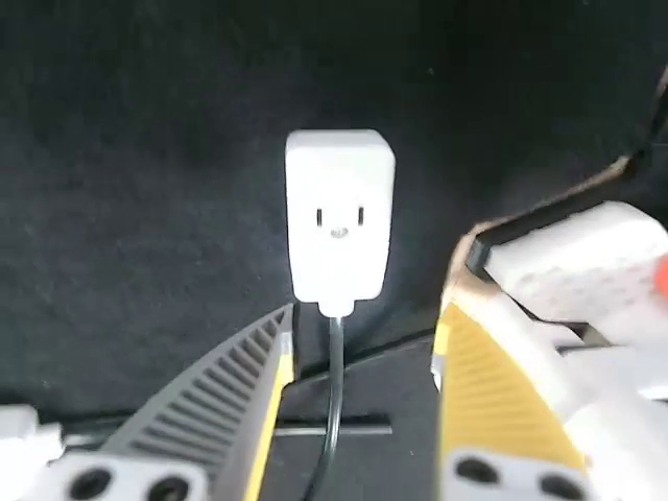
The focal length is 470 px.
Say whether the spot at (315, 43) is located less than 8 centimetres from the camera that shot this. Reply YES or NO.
NO
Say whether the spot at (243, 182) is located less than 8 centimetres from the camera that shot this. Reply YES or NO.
NO
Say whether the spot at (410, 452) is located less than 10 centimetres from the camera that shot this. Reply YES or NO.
NO
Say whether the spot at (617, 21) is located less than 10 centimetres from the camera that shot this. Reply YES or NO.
NO
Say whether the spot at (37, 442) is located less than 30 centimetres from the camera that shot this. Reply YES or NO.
YES
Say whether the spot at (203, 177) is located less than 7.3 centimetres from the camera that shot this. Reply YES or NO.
NO
